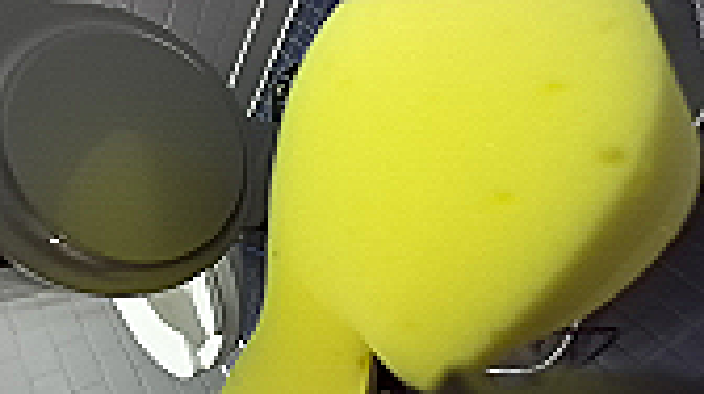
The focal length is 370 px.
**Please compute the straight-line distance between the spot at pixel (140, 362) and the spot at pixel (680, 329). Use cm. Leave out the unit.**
127.5

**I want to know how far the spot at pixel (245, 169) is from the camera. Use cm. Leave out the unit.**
21.5

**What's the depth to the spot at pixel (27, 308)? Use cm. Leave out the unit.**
113.6

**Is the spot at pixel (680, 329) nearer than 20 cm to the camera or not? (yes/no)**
No.

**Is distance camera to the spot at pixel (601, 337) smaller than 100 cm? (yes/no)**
Yes.

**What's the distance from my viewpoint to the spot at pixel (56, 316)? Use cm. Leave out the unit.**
114.3

